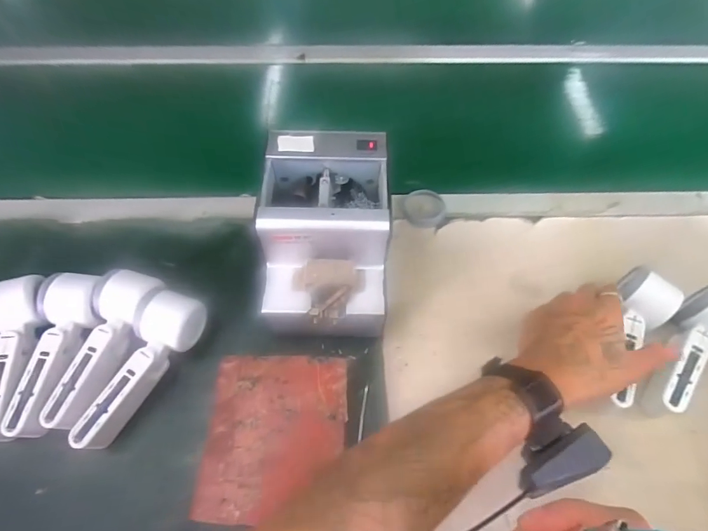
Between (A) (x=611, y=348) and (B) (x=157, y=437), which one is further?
(B) (x=157, y=437)

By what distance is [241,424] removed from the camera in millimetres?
366

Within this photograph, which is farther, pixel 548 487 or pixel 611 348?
pixel 611 348

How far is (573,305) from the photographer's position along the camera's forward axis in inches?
14.88

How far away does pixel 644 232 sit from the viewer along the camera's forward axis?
505mm

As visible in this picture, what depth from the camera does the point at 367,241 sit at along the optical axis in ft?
1.312

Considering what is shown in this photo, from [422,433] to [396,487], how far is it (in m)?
0.045

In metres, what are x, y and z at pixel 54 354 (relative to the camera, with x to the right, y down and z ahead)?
(-0.293, 0.087, 0.388)

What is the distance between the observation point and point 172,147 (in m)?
1.423

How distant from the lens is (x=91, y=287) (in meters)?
0.407

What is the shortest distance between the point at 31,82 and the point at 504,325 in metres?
1.231

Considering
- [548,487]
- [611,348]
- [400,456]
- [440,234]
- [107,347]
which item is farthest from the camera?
[440,234]

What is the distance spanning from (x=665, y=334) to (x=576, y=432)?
0.235 meters

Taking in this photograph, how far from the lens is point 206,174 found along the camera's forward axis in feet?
5.021

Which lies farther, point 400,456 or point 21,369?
point 21,369

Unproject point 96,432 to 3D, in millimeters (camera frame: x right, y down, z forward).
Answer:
(-235, 153, 363)

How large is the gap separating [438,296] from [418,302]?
2.7cm

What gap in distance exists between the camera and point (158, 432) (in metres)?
0.428

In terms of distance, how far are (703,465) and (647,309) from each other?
154mm

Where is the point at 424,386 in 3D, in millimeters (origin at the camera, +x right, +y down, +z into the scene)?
(77, 132, 433)

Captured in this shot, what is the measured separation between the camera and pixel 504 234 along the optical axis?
20.18 inches

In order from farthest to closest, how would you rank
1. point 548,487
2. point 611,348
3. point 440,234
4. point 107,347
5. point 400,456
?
point 440,234 > point 107,347 > point 611,348 > point 548,487 > point 400,456

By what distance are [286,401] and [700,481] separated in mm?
398
